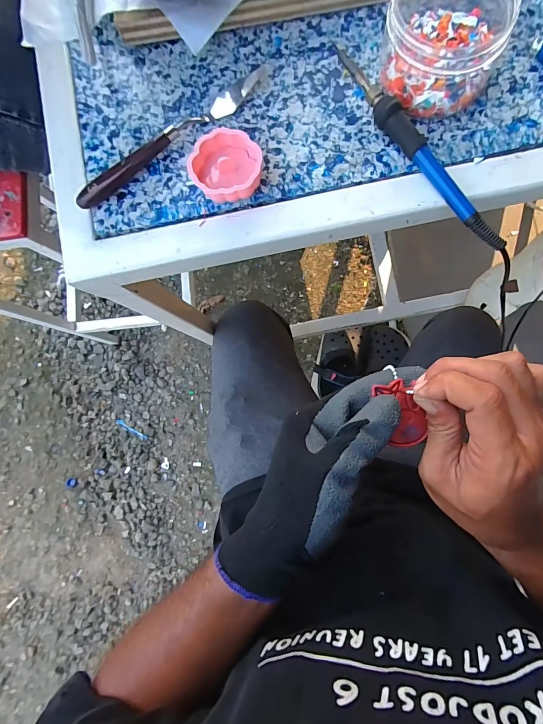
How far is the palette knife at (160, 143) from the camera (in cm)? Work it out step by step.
Edge pixels: (77, 205), (265, 76)
True size parallel to the image plane ≈ 19.2 cm
Size in pixels = √((265 - 77)² + (205 - 76)²) = 228 px
Focal length ≈ 350 px
Depth = focal length · true size / size in pixels = 350 · 19.2 / 228 = 29.5 cm
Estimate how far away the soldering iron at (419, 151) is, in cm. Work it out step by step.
Edge pixels: (340, 49), (488, 245)
True size parallel to the image plane ≈ 19.8 cm
Size in pixels = √((488 - 340)² + (245 - 49)²) = 246 px
Depth = focal length · true size / size in pixels = 350 · 19.8 / 246 = 28.2 cm
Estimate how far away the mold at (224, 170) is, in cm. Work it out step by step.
Edge pixels: (186, 165), (262, 165)
True size parallel to the image plane ≈ 6.2 cm
Size in pixels = 262 - 186 = 76 px
Depth = focal length · true size / size in pixels = 350 · 6.2 / 76 = 28.6 cm
